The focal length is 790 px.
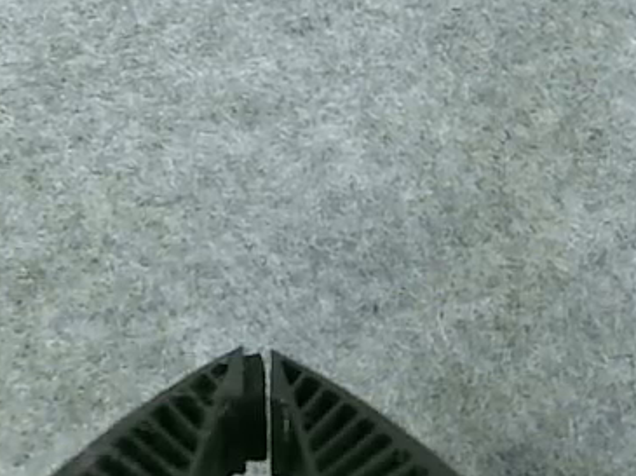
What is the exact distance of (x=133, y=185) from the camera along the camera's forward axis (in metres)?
0.20

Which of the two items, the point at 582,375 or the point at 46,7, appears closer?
the point at 582,375

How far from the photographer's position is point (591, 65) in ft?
0.73

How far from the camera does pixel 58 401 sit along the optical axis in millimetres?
184

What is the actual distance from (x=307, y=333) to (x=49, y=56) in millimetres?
105

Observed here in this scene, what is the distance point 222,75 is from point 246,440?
0.397 ft

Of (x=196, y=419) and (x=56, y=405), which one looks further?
(x=56, y=405)

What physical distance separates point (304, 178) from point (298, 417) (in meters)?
0.10

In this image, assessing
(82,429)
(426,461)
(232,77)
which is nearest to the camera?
(426,461)

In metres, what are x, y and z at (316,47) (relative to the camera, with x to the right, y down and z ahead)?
(-0.001, -0.053, 0.223)

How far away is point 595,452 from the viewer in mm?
181

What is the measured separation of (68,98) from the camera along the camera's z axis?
8.43 inches

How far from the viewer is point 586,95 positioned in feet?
0.72

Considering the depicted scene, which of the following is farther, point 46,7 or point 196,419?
point 46,7

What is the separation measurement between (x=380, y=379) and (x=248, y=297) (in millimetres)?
38

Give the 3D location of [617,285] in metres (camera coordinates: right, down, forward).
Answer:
(0.075, 0.012, 0.199)

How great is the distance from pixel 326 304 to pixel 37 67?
0.338 ft

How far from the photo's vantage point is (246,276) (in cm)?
19.6

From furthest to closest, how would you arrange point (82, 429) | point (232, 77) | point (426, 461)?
1. point (232, 77)
2. point (82, 429)
3. point (426, 461)

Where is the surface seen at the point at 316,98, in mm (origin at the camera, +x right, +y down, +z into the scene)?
(0, -38, 217)

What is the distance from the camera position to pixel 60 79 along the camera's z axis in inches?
8.51

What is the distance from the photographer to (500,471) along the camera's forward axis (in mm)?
179

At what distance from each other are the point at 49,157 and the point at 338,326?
0.09 metres
